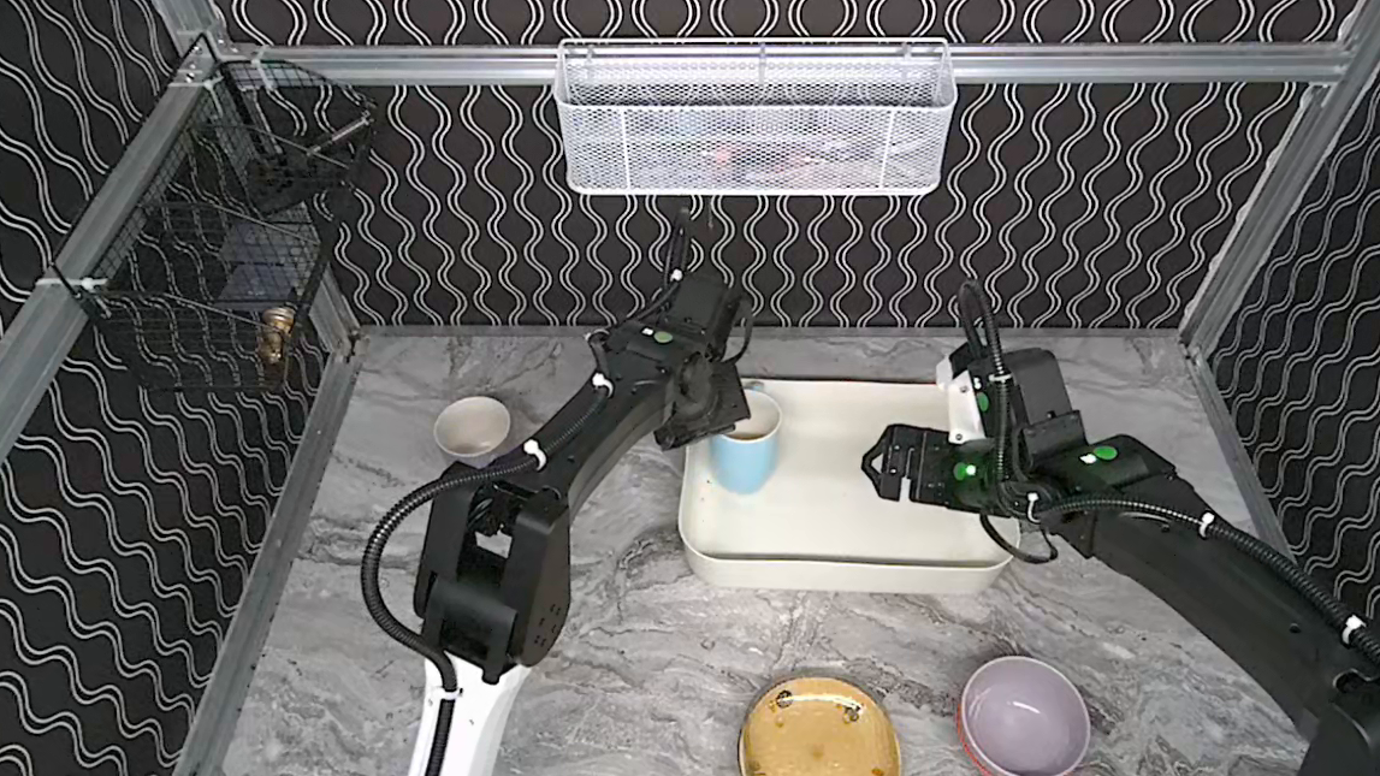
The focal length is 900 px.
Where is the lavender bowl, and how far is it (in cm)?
(1024, 720), 85.7 cm
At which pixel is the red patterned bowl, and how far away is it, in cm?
(984, 768), 80.3 cm
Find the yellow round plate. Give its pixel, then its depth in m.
(821, 758), 0.847 m
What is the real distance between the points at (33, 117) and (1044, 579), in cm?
103.9
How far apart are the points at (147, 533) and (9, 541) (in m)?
0.173
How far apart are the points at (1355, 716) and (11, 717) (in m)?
0.902
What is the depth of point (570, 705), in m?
0.905
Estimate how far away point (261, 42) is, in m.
0.947
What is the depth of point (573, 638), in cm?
94.8
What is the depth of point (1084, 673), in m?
0.925
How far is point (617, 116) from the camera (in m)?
0.867
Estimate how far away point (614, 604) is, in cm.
97.5
